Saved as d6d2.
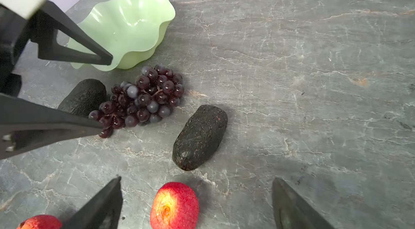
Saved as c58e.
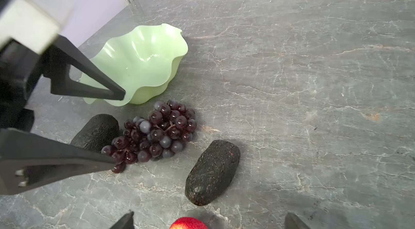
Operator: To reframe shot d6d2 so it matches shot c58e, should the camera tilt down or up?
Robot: Up.
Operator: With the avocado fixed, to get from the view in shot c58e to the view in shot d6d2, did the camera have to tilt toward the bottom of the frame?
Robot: Yes.
